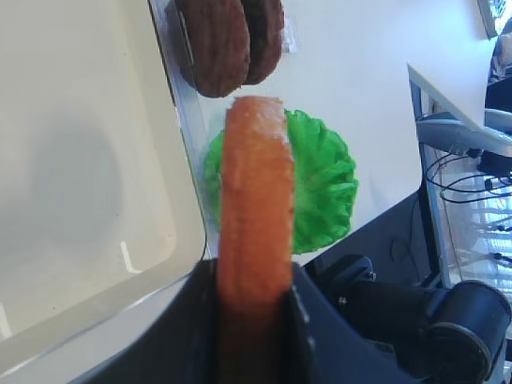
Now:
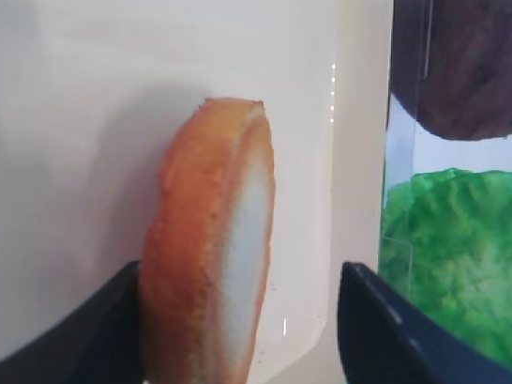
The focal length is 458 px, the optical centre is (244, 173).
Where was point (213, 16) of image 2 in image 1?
[27, 46]
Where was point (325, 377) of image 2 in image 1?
[179, 273]
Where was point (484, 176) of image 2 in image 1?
hidden
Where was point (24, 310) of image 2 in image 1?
out of view
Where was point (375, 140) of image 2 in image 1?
[169, 106]
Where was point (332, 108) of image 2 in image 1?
[139, 92]
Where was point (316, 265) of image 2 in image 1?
[156, 197]
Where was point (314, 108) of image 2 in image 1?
[123, 93]
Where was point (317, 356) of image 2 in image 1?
[173, 261]
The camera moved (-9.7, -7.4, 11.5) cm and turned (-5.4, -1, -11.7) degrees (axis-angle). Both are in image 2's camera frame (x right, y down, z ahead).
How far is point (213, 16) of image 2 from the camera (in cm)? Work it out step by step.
Match in image 1: (27, 46)
Lens distortion: small
With the camera's turn undone = (27, 46) rotated by (5.4, 1, 11.7) degrees = (65, -43)
Shift in x = 65 − 213 = -148 px
Pixels from centre = 65 − 244 = -179 px
Depth = (focal length × move right − pixels from centre × move ahead) ÷ shift = (458 × (-9.7) − (-179) × 11.5) ÷ (-148) = (-4442.6 − (-2058.5)) ÷ (-148) = -2384.1 ÷ (-148) = 16.1 cm
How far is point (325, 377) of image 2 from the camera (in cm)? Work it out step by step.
Match in image 1: (179, 273)
Lens distortion: small
With the camera's turn undone = (179, 273) rotated by (5.4, 1, 11.7) degrees = (174, 215)
Shift in y = 215 − 377 = -162 px
Pixels from centre = 215 − 173 = 42 px
Depth = (focal length × move down − pixels from centre × move ahead) ÷ shift = (458 × (-7.4) − 42 × 11.5) ÷ (-162) = (-3389.2 − 483) ÷ (-162) = -3872.2 ÷ (-162) = 23.9 cm
